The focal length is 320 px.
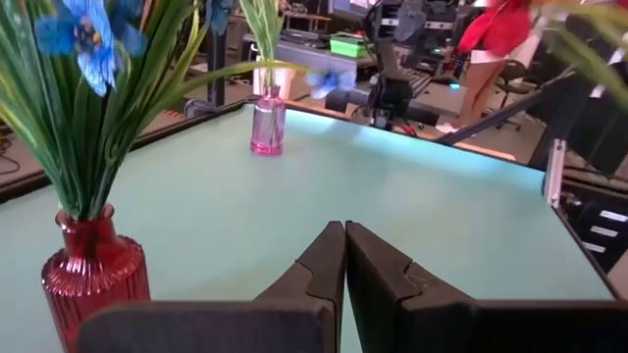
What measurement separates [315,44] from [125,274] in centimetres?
105.3

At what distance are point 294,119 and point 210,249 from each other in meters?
0.489

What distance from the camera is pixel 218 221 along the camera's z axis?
0.414 m

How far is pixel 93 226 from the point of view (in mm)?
191

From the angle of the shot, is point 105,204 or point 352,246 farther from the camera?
point 105,204

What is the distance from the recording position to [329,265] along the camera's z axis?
0.072 m

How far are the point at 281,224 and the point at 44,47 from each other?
34.1cm

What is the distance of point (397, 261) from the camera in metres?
0.075

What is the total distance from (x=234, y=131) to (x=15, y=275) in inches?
17.65

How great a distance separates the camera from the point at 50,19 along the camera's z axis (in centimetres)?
10.6

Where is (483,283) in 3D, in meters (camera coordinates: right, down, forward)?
(0.203, 0.127, 0.384)

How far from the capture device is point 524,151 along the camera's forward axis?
2.615ft

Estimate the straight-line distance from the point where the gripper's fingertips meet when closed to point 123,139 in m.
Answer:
0.146

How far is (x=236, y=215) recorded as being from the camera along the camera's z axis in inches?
16.98

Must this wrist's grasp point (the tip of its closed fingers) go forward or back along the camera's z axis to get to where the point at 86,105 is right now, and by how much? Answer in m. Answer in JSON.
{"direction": "forward", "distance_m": 0.047}

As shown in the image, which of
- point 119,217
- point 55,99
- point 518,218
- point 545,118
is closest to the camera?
point 55,99

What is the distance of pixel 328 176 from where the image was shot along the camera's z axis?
57.6 centimetres

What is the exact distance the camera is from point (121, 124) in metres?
0.175

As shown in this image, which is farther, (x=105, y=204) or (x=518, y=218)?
(x=518, y=218)

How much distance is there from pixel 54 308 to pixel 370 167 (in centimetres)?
52.3

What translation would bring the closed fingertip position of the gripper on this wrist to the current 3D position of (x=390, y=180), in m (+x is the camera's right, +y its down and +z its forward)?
(0.126, -0.017, 0.482)

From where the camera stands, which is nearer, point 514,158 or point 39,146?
point 39,146

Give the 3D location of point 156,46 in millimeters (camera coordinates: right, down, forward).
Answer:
(-82, -68, 161)

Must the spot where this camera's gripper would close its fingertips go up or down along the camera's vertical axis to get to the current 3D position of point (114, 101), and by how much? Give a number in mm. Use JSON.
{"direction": "up", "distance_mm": 60}

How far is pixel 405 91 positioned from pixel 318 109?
0.941 feet

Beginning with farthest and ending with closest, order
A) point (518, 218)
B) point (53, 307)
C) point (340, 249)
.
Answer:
point (518, 218), point (53, 307), point (340, 249)

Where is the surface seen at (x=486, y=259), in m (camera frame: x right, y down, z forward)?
(0.230, 0.108, 0.429)
